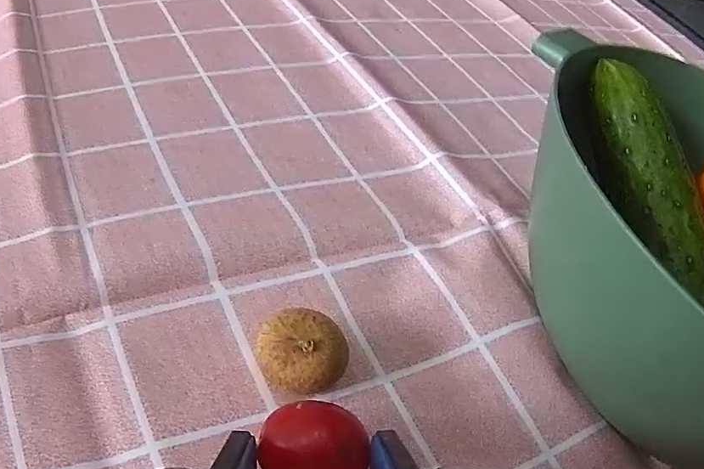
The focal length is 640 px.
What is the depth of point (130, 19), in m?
0.327
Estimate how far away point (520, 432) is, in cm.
20.0
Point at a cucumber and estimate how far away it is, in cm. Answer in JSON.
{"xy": [649, 172], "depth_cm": 20.6}
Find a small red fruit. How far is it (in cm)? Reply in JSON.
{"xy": [313, 449], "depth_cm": 14.7}
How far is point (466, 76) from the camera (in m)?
0.347
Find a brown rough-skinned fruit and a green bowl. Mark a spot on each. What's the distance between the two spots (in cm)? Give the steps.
Brown rough-skinned fruit: pixel (302, 350), depth ≈ 18.0 cm
Green bowl: pixel (589, 274), depth ≈ 16.8 cm
Gap across the image ≈ 8.4 cm
Depth gap = 18.0 - 16.8 = 1.2 cm
Total distance = sqrt(gap across the image^2 + depth gap^2) = sqrt(8.4^2 + 1.2^2) = 8.5 cm
